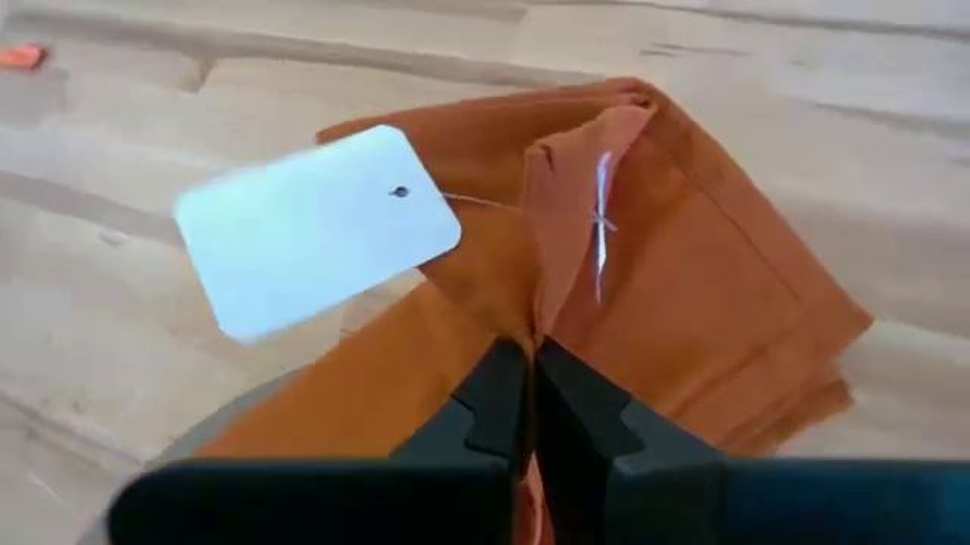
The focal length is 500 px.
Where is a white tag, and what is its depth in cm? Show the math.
Pixel: (311, 224)
Edge pixels: (199, 275), (429, 177)
Size in the image = √((429 - 199)² + (275 - 177)²) = 250 px
Physical size ≈ 5.3 cm
Distance = focal length × physical size / size in the image = 500 × 5.3 / 250 = 10.6 cm
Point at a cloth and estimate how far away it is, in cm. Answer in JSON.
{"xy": [722, 320], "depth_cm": 17.5}
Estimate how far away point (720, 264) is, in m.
0.179
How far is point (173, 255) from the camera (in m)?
0.259
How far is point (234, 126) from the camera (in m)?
0.275
